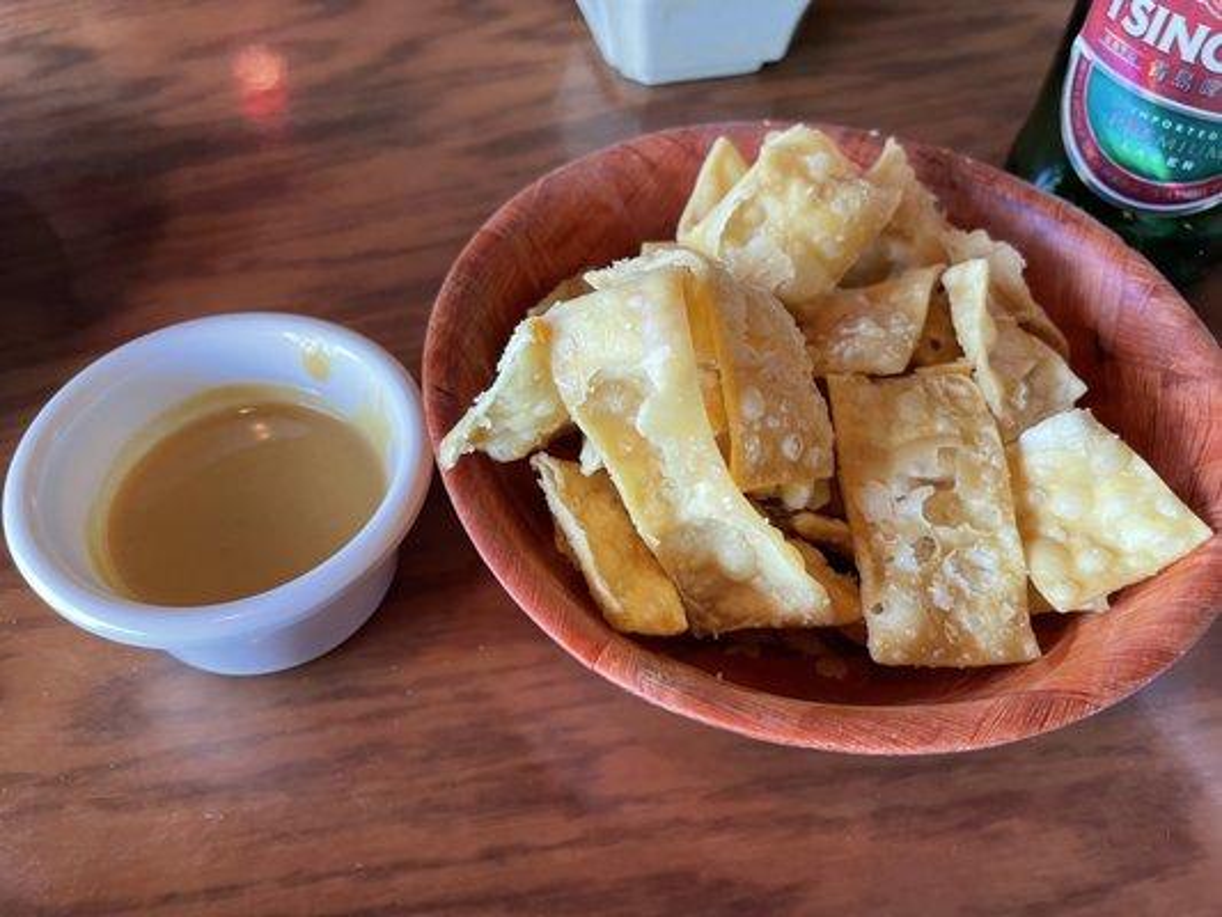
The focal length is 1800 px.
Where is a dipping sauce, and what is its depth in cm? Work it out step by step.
Position in the image: (237, 500)
Edges: (95, 558), (372, 445)
Span in pixels = √((372 - 95)² + (558 - 445)²) = 299 px
Physical span ≈ 5.8 cm
Distance from the camera = focal length × physical span / span in pixels = 1800 × 5.8 / 299 = 34.9 cm
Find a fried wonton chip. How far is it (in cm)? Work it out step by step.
Position in the image: (675, 457)
Edges: (588, 296), (762, 622)
Span in pixels = √((762 - 588)² + (622 - 296)²) = 370 px
Physical span ≈ 6.4 cm
Distance from the camera = focal length × physical span / span in pixels = 1800 × 6.4 / 370 = 31.1 cm
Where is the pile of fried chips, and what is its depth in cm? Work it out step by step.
Position in the image: (803, 471)
Edges: (514, 333), (1209, 533)
Span in pixels = √((1209 - 514)² + (533 - 333)²) = 723 px
Physical span ≈ 12.9 cm
Distance from the camera = focal length × physical span / span in pixels = 1800 × 12.9 / 723 = 32.1 cm
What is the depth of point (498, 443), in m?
0.322
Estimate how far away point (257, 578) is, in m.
0.335
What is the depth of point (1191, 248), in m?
0.402
